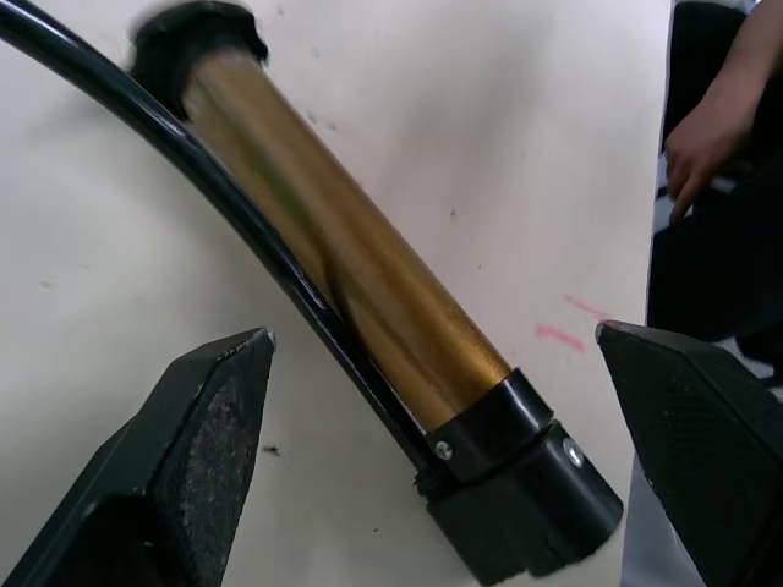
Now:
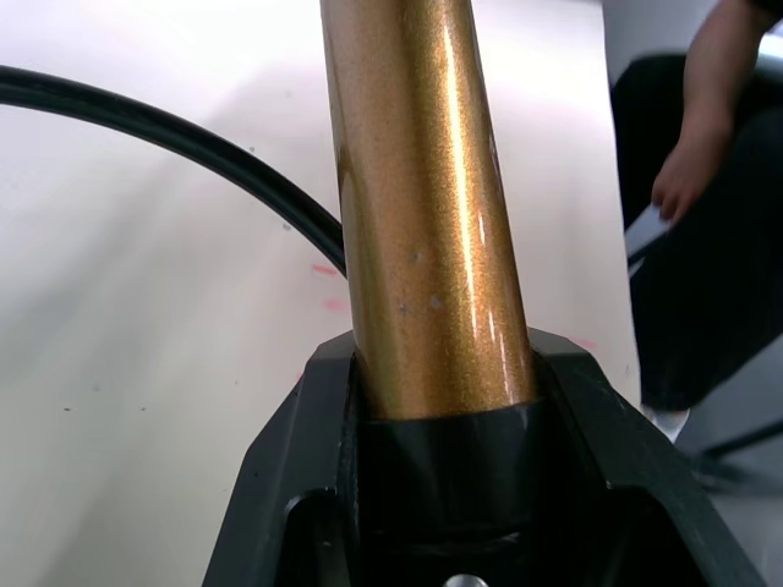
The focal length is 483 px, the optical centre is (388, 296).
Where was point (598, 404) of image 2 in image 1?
on the gripper
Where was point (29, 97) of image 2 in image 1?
out of view
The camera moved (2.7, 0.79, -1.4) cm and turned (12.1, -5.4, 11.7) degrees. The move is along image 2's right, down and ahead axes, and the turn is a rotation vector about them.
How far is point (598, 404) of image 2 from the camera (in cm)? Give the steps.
Same point in image 1: it moves with the camera, so can't triangulate
Estimated depth ≈ 6.4 cm
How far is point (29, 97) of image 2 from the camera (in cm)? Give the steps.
Same point in image 1: out of view, so can't triangulate
Estimated depth ≈ 10.4 cm
